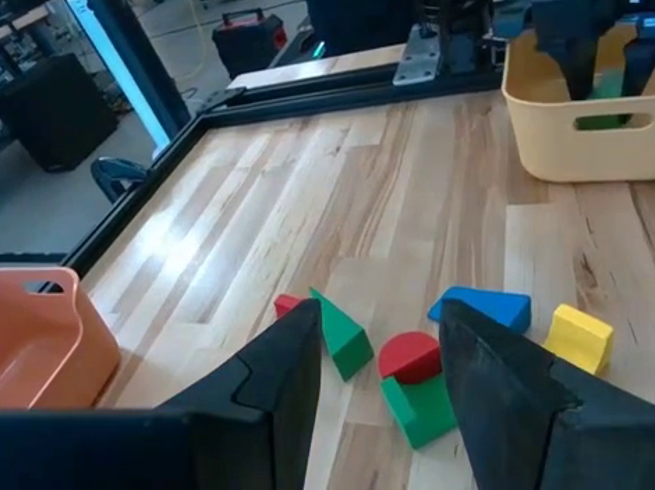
Prompt: If the photo were flipped horizontally, which side would the yellow block at 579,341 be on, left or right?
Response: Left.

Prompt: If a person looks straight into the lens, is the yellow block at 579,341 on their left side relative to the green block at 349,345?
Response: Yes.

